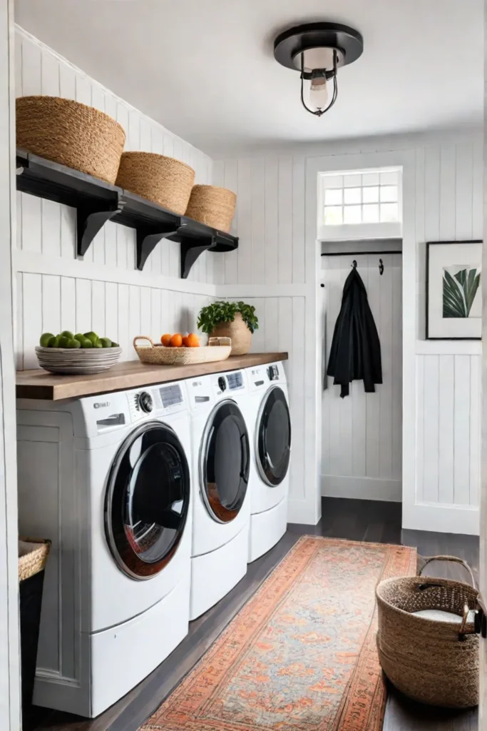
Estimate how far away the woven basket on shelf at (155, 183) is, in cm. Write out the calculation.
Opposite edges: (120, 162), (191, 192)
True span: about 36.8 cm
Apparent span = sqrt((191 - 120)^2 + (192 - 162)^2) = 77 px
Focal length: about 630 px
Distance from the camera = focal length * true span / apparent span = 630 * 36.8 / 77 = 301.1 cm
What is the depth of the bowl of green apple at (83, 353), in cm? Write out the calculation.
Opposite edges: (35, 352), (121, 352)
True span: about 30.5 cm
Apparent span = 121 - 35 = 86 px
Distance from the camera = focal length * true span / apparent span = 630 * 30.5 / 86 = 223.4 cm
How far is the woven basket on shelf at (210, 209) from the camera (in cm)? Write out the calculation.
Opposite edges: (188, 200), (235, 213)
True span: about 28.7 cm
Apparent span = sqrt((235 - 188)^2 + (213 - 200)^2) = 49 px
Distance from the camera = focal length * true span / apparent span = 630 * 28.7 / 49 = 369.0 cm
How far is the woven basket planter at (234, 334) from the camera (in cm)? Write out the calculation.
Opposite edges: (223, 322), (243, 355)
True span: about 23.7 cm
Apparent span = sqrt((243 - 223)^2 + (355 - 322)^2) = 39 px
Distance from the camera = focal length * true span / apparent span = 630 * 23.7 / 39 = 382.8 cm
